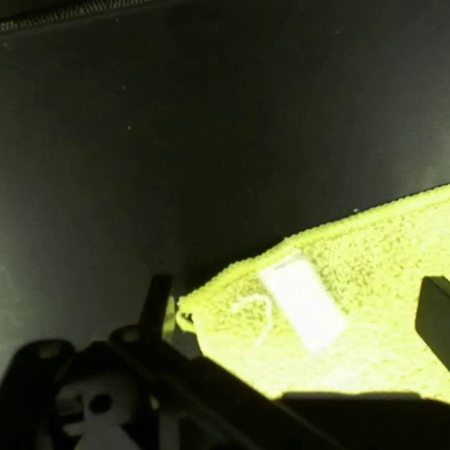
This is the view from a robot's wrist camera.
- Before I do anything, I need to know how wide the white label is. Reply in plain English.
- About 19mm.
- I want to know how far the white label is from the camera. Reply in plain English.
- That's 178mm.
